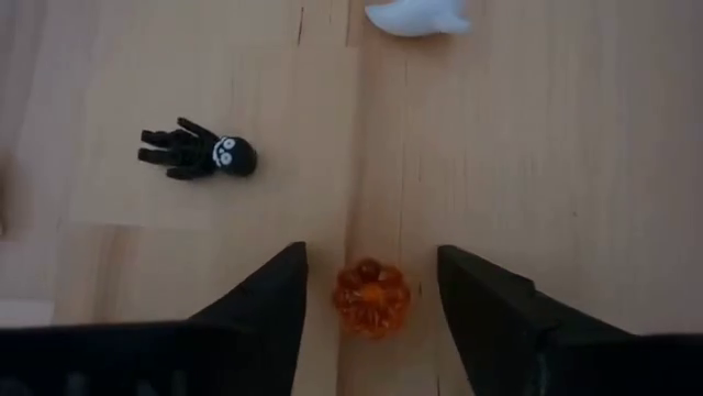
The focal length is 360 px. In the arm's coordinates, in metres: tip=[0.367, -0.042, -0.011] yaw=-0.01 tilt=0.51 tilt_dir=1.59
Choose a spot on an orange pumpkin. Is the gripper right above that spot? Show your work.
Orange pumpkin: pixel (371, 292)
Going straight down, the gripper lands at: (387, 263)
Error right in the image ≈ -0.005 m
Error up in the image ≈ -0.008 m
Image right, in the arm's axes = (cos(yaw), sin(yaw)) = (cos(-0.01), sin(-0.01)) = (1.000, -0.010)
Image up, in the arm's axes = (-sin(yaw), cos(yaw)) = (0.010, 1.000)
Move = error right × image right + error up × image up = -0.005 × (1.000, -0.010) + (-0.008) × (0.010, 1.000) = (-0.005, -0.008) m
Goal = tip + move = (0.367, -0.042) + (-0.005, -0.008) = (0.362, -0.050) m
Length of the move = √((-0.005)² + (-0.008)²) = 0.009 m
Lined up (within 0.02 m)? 0.009 < 0.02, so yes
